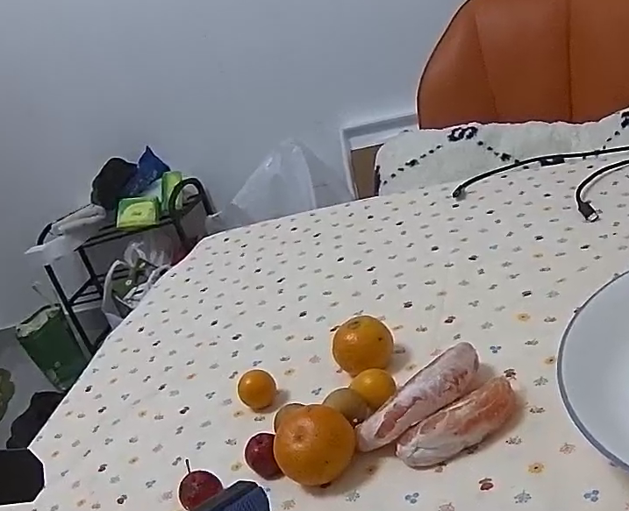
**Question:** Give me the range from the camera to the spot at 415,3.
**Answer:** Estimated at 1.741 metres.

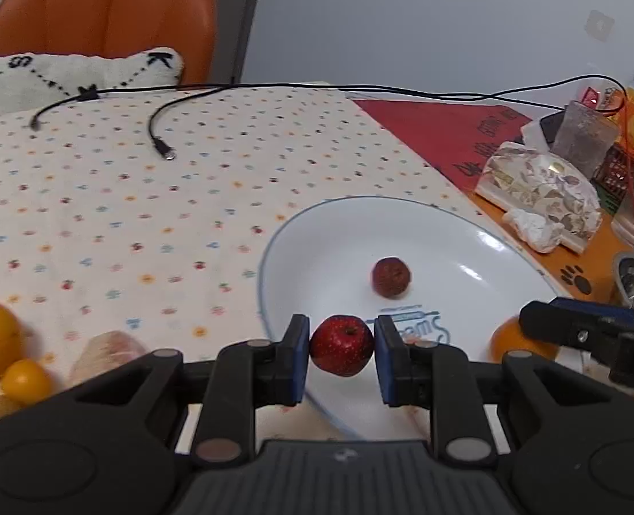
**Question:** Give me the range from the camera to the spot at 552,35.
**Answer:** Estimated at 0.696 metres.

